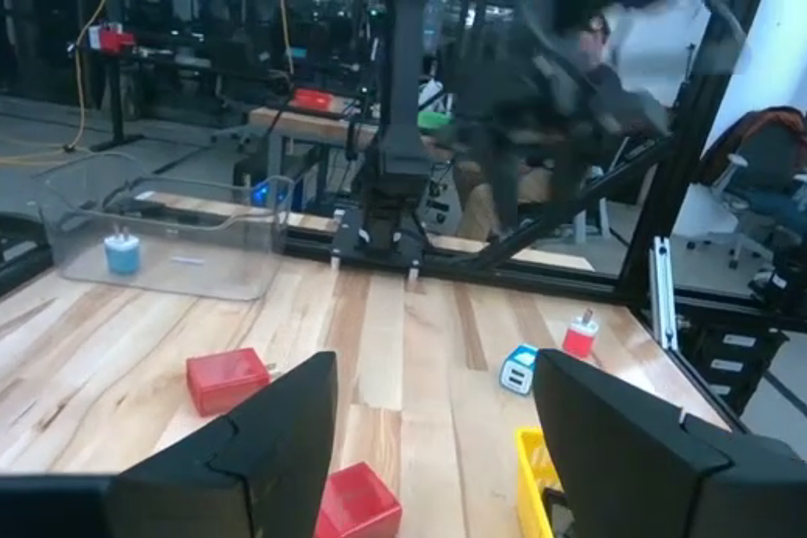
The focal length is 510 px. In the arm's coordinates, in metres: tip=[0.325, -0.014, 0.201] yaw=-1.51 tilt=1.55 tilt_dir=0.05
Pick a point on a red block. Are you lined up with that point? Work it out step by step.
Red block: at (229, 373)
Where the gripper would land if lowered vertically: below the picture
Gap right in the picture ≈ -0.119 m
Gap up in the picture ≈ 0.253 m
Picture right, in the arm's axes = (cos(yaw), sin(yaw)) = (cos(-1.51), sin(-1.51)) = (0.061, -0.998)
Picture up, in the arm's axes = (-sin(yaw), cos(yaw)) = (0.998, 0.061)
Move = gap right × picture right + gap up × picture up = -0.119 × (0.061, -0.998) + 0.253 × (0.998, 0.061) = (0.245, 0.134) m
New position = tip + move = (0.325, -0.014) + (0.245, 0.134) = (0.570, 0.120) m
Distance to move = √(0.245² + 0.134²) = 0.279 m
Lined up (within 0.02 m)? 0.279 ≥ 0.02, so no
